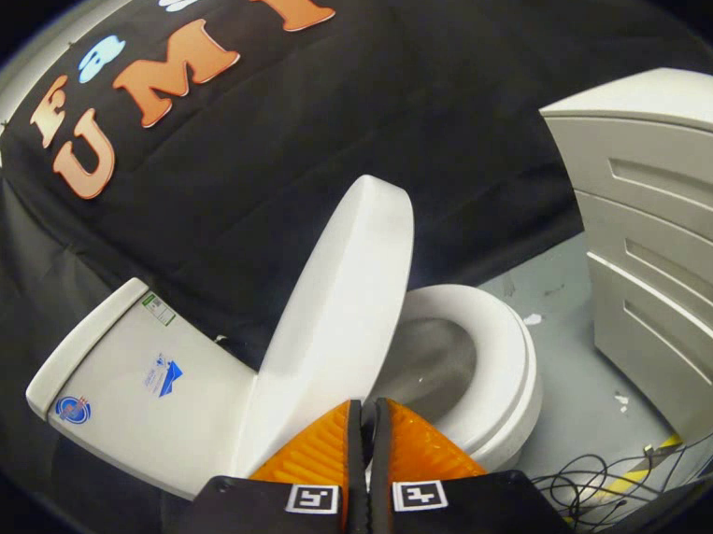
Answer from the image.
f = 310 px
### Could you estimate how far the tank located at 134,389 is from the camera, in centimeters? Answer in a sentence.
The camera sees the tank located at 134,389 at a depth of 33.5 centimeters.

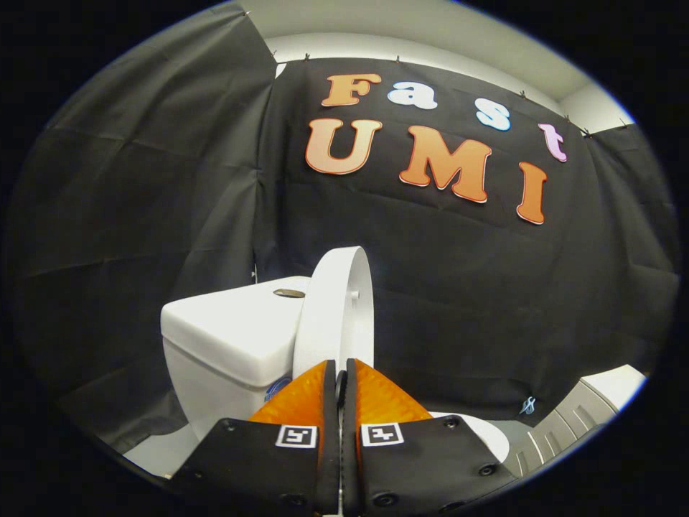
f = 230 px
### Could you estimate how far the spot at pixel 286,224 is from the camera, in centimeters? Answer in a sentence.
The camera sees the spot at pixel 286,224 at a depth of 108.0 centimeters.

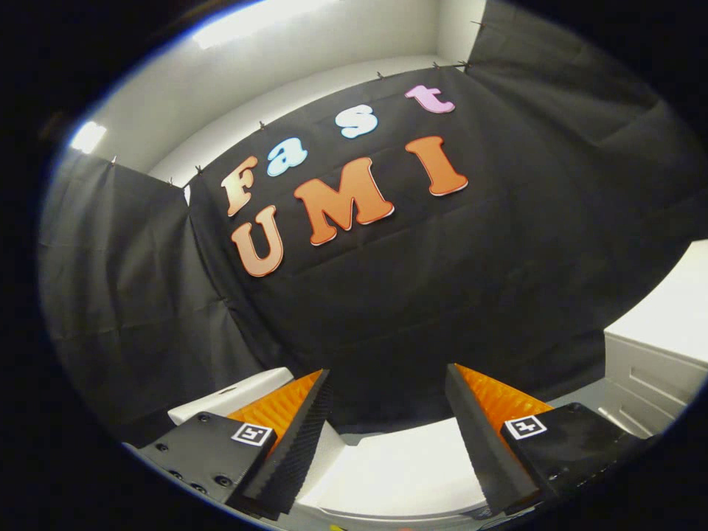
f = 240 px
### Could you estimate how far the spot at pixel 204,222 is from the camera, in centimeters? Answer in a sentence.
The camera sees the spot at pixel 204,222 at a depth of 137.1 centimeters.

